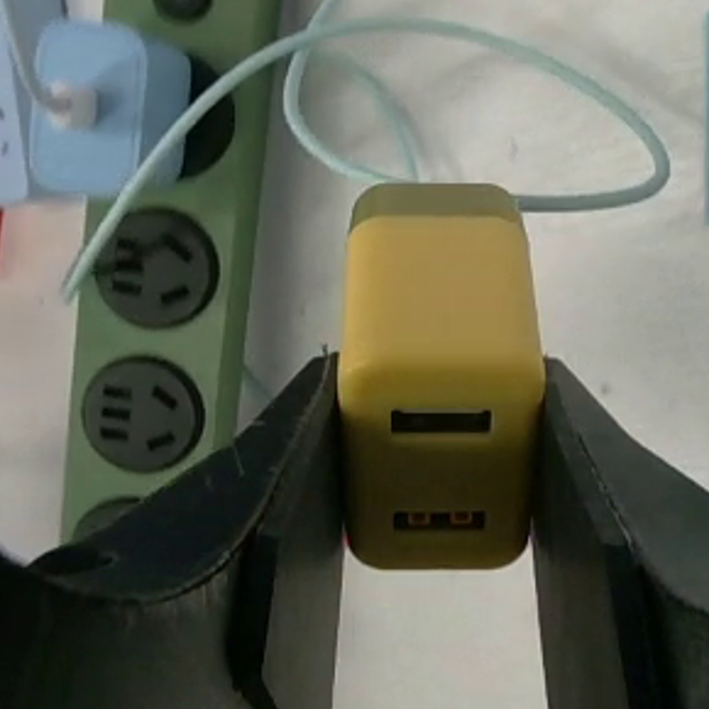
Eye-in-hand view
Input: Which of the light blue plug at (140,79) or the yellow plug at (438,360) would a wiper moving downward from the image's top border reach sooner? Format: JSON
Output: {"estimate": "the light blue plug"}
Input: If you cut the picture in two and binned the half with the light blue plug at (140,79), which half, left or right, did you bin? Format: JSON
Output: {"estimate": "left"}
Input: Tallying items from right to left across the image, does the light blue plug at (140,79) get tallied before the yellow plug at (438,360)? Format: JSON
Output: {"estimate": "no"}
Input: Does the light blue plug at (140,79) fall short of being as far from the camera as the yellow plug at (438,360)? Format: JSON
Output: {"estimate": "no"}
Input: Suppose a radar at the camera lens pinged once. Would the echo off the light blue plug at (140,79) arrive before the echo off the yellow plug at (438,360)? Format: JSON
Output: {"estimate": "no"}
